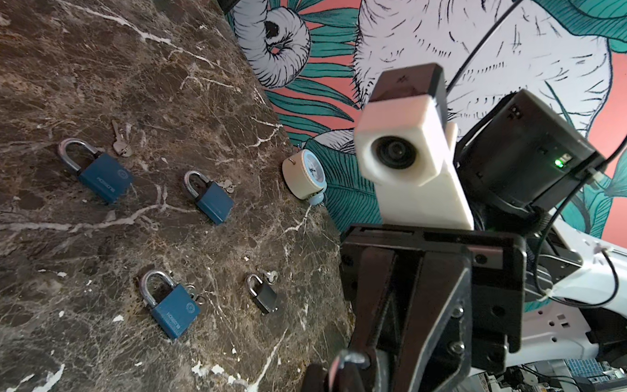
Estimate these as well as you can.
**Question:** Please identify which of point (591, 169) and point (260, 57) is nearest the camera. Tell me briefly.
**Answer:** The nearer one is point (591, 169).

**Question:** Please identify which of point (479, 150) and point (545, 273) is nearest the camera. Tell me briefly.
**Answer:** The nearer one is point (479, 150).

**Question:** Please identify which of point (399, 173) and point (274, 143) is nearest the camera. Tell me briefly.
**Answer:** The nearer one is point (399, 173).

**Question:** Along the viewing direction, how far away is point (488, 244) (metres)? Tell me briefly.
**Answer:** About 0.159 m.

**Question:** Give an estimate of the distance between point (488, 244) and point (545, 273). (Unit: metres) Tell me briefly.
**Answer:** Best guess: 0.136 m.

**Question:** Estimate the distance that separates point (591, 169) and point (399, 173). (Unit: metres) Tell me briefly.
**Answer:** My estimate is 0.141 m.

